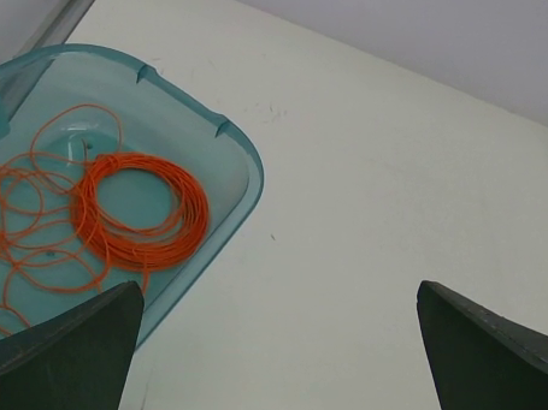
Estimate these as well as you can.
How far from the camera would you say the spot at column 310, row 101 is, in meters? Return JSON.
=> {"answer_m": 0.67}
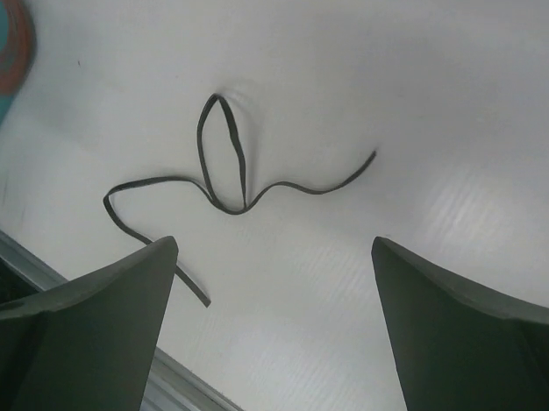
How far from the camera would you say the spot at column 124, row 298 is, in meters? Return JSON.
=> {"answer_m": 0.10}
